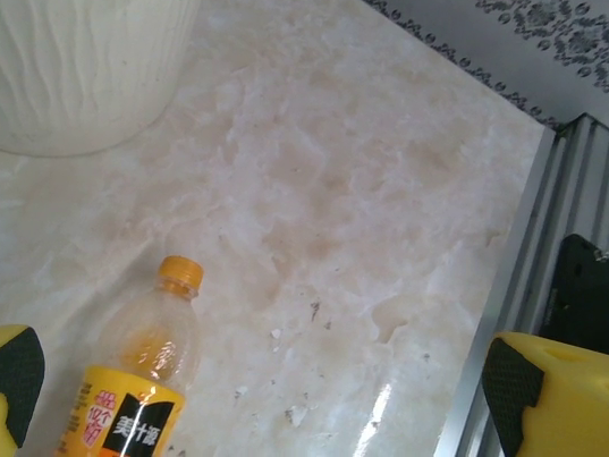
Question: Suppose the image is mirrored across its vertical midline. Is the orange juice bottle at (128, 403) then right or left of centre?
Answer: right

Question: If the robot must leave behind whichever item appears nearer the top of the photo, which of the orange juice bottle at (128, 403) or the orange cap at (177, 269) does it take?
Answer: the orange juice bottle

